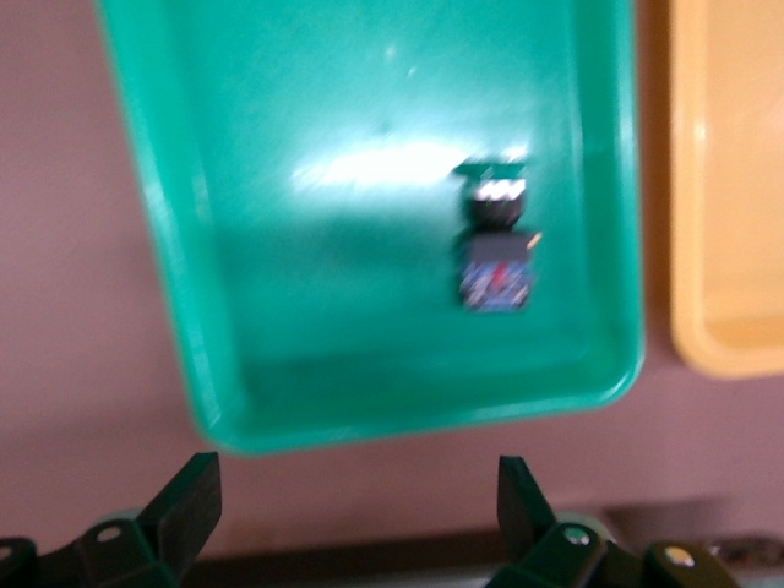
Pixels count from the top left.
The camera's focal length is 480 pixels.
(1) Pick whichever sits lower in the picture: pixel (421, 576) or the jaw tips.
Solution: pixel (421, 576)
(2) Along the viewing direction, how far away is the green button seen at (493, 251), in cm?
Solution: 24 cm
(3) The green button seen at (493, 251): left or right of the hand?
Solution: right
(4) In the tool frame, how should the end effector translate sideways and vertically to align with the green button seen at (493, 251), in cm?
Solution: 6 cm right and 7 cm up
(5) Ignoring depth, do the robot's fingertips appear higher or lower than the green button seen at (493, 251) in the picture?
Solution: lower
